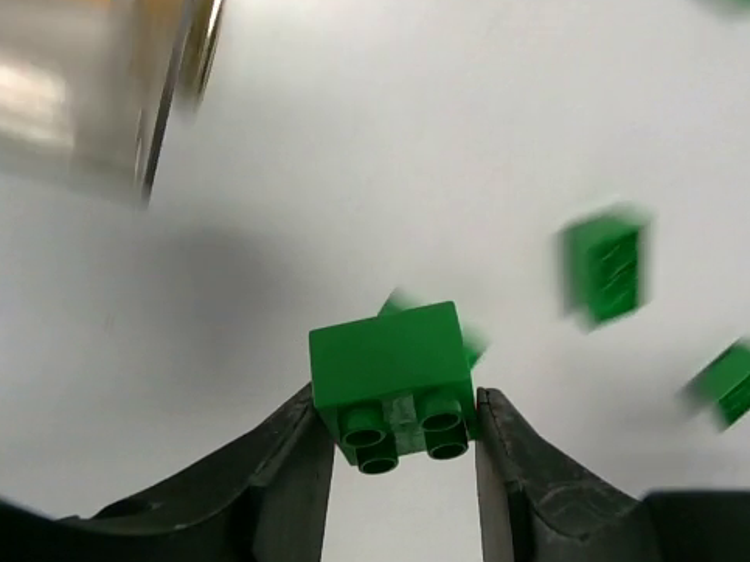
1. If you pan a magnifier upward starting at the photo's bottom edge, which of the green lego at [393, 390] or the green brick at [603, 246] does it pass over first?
The green lego
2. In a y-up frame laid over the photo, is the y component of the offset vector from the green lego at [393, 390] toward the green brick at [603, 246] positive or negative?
Positive
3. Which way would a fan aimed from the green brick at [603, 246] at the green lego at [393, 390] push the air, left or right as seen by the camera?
Left
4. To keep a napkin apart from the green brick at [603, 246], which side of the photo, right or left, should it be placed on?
Left
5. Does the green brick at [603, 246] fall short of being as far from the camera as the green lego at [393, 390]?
No
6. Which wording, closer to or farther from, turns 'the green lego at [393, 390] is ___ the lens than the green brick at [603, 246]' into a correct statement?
Closer to
